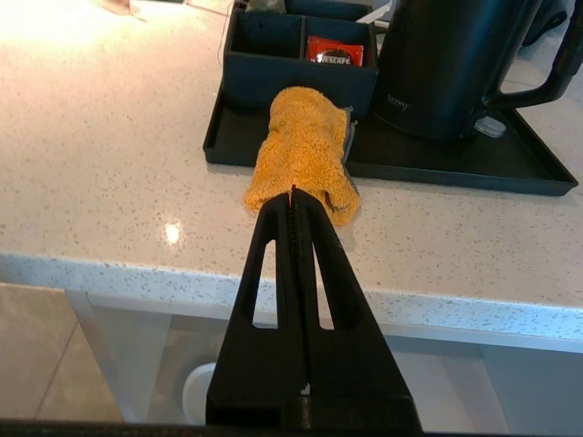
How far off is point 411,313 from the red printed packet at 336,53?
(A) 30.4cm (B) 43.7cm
(A)
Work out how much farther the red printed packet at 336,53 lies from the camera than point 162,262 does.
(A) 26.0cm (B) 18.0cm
(B)
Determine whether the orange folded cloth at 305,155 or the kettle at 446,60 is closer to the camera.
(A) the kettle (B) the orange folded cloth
(B)
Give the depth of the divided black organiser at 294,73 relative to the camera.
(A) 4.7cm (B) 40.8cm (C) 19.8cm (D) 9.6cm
(B)
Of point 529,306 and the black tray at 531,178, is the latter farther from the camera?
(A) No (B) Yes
(B)
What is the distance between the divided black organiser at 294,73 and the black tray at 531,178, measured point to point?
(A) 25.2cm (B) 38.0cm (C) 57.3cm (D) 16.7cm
(A)
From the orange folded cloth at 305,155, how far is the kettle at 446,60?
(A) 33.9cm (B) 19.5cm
(B)
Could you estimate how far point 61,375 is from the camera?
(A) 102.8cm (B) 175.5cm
(A)
